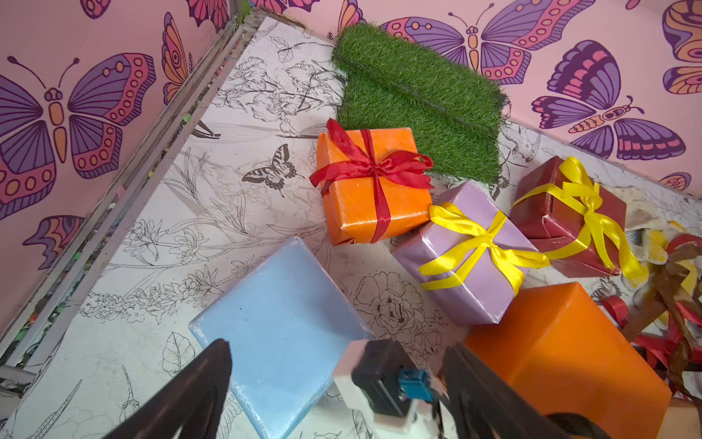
What's the lateral misalignment of the yellow bow at (489,243) relative to the jaws, in millimeters? Answer in a sentence. Measured left/right from the fingertips, the yellow bow at (489,243) sits 192 millimeters to the right.
how far r the fingers from the orange box at (365,213)
I need it in millimeters. Answer in a sentence. The orange box at (365,213) is located 215 millimeters from the end effector's fingertips.
How far are the fingers' ends from the lilac box at (466,288), in millimeters? Answer in a sentence. The lilac box at (466,288) sits 255 millimeters from the gripper's fingertips.
Which way should I jog the tool to line it up with the dark red box at (558,228), left or right? Answer in a sentence. Compared with the jaws, the dark red box at (558,228) is off to the right.
Is the pale blue box at (282,323) at a distance of less than 100 millimeters from the tips of the gripper fingers? Write 1 for yes and 0 for no. 0
How far should I advance the hand so its fingertips are level with the red bow at (374,167), in millimeters? Answer in a sentence. Along where the gripper points, the separation between its tips and the red bow at (374,167) is 251 millimeters.
